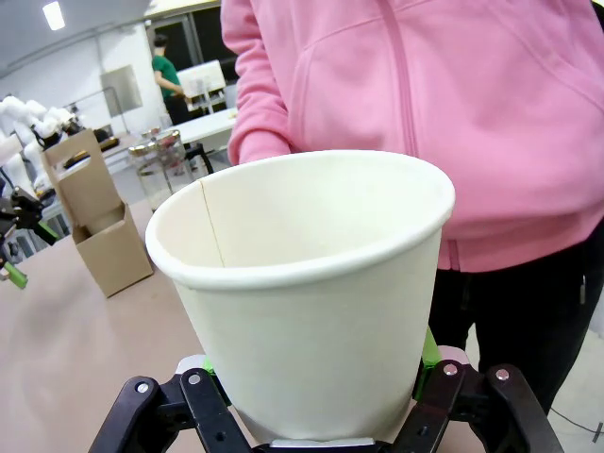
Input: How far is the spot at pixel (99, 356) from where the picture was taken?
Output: Roughly 13.0 in
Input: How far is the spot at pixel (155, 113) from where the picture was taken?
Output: Roughly 213.6 in
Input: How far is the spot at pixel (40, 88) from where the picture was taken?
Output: Roughly 160.5 in
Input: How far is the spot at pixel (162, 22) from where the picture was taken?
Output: Roughly 189.4 in
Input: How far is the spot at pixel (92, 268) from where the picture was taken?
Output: Roughly 16.3 in
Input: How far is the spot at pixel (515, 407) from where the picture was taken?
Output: Roughly 2.8 in
